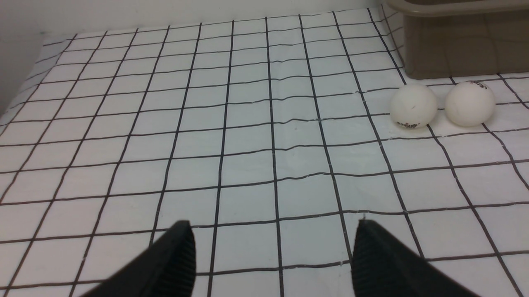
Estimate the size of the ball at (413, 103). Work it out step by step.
True size: about 3.9 cm
Edges: (413, 84), (413, 128)
Size in pixels = 128 - 84 = 44 px
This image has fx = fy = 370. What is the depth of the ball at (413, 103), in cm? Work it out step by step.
Depth = focal length * true size / size in pixels = 370 * 3.9 / 44 = 32.8 cm
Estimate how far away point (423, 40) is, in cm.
35.7
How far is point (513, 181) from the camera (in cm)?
28.9
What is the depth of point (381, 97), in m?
0.383
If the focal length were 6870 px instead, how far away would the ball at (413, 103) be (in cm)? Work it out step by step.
Depth = focal length * true size / size in pixels = 6870 * 3.9 / 44 = 608.9 cm
